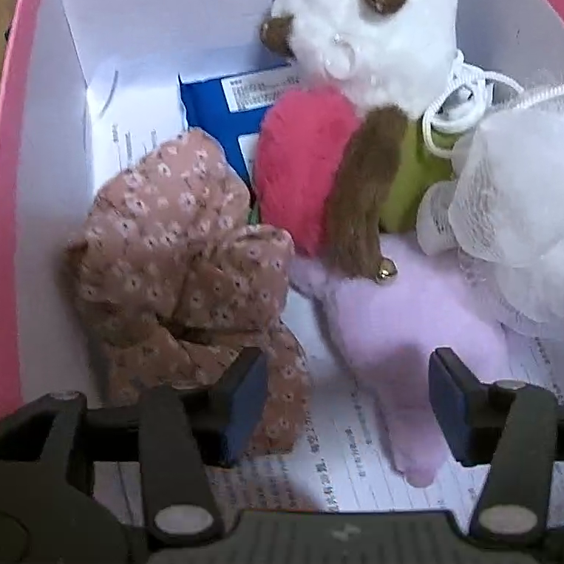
distance from the white plush toy at (363,13) to the lilac plush at (387,327) - 110 mm
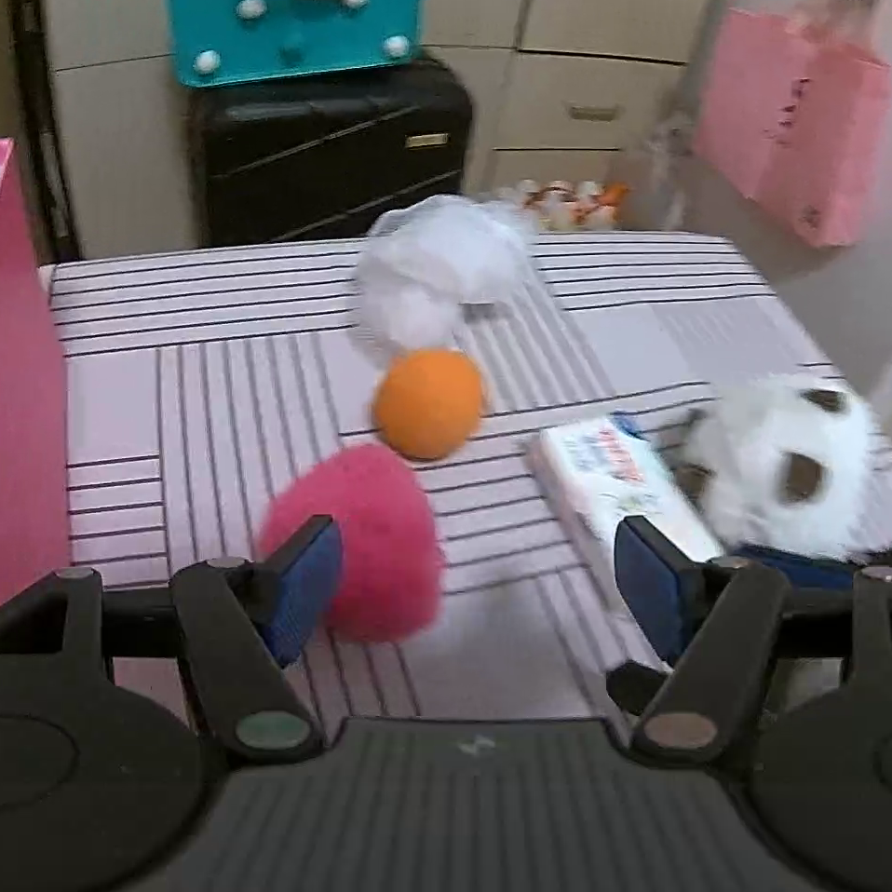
distance from the pink paper bag at (792,114) to the black suitcase at (317,155) - 632 mm
